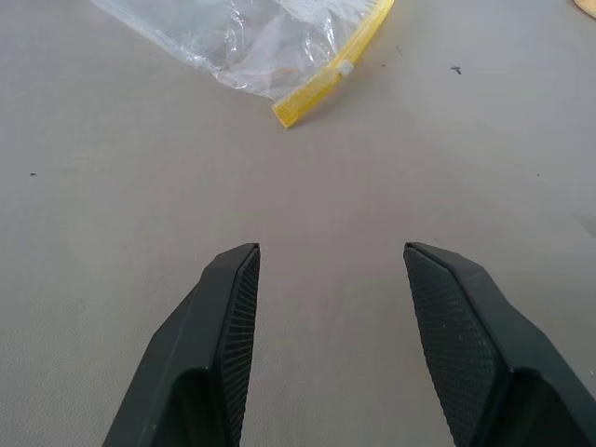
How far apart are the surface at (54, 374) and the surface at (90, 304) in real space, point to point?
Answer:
Estimated: 2.2 centimetres.
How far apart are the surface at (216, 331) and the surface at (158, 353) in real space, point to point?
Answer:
Estimated: 1.0 centimetres.
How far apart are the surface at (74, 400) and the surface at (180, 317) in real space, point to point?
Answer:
Estimated: 6.5 centimetres.
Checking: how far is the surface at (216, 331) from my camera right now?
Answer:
Its depth is about 6.3 centimetres.
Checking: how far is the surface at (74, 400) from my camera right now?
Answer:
Roughly 10.4 centimetres from the viewpoint.
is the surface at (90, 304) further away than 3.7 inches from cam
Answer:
yes
